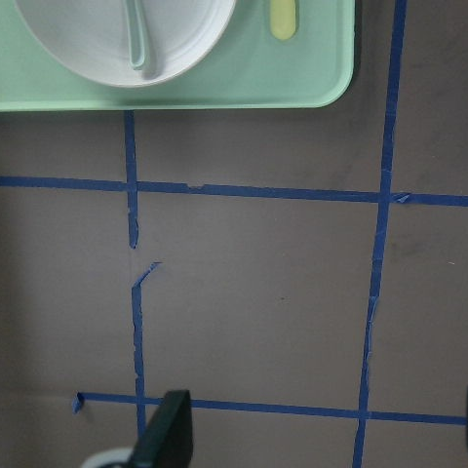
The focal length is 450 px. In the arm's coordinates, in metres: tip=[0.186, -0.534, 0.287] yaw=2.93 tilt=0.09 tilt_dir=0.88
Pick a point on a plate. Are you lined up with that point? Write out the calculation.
Plate: at (83, 34)
Going straight down, the gripper lands at: (319, 241)
Error right in the image ~ -0.205 m
Error up in the image ~ 0.192 m
Image right, in the arm's axes = (cos(yaw), sin(yaw)) = (cos(2.93), sin(2.93)) = (-0.978, 0.210)
Image up, in the arm's axes = (-sin(yaw), cos(yaw)) = (-0.210, -0.978)
Move = error right * image right + error up * image up = -0.205 * (-0.978, 0.210) + 0.192 * (-0.210, -0.978) = (0.160, -0.231) m
Goal = tip + move = (0.186, -0.534) + (0.160, -0.231) = (0.346, -0.765) m
Distance to move = sqrt(0.160**2 + (-0.231)**2) = 0.281 m
Lined up (within 0.02 m)? 0.281 >= 0.02, so no
